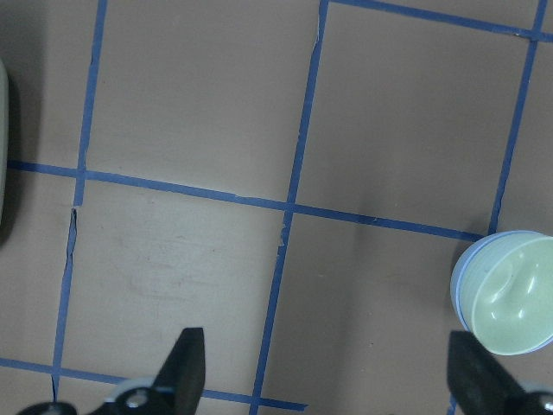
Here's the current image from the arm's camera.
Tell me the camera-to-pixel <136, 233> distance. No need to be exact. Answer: About 19 in.
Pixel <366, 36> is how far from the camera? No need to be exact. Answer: About 18 in.
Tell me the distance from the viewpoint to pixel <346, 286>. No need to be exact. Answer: About 19 in.
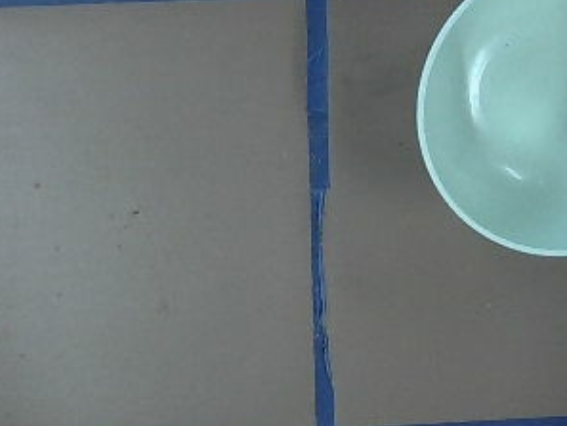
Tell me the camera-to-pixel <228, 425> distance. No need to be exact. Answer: About 19 in.
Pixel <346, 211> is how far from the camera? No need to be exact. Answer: About 18 in.
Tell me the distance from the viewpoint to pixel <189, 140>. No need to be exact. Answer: About 17 in.
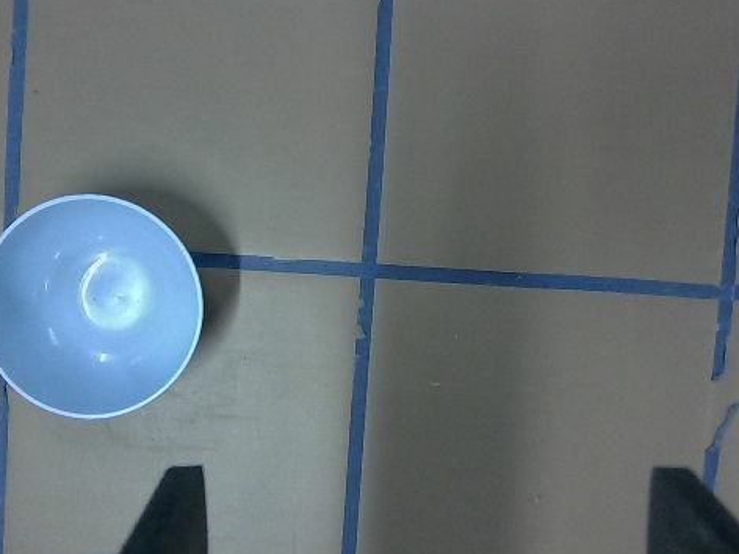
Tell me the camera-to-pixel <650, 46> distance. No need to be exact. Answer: About 19 in.
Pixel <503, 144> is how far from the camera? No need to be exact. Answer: About 19 in.
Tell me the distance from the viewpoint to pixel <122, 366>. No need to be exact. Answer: About 19 in.
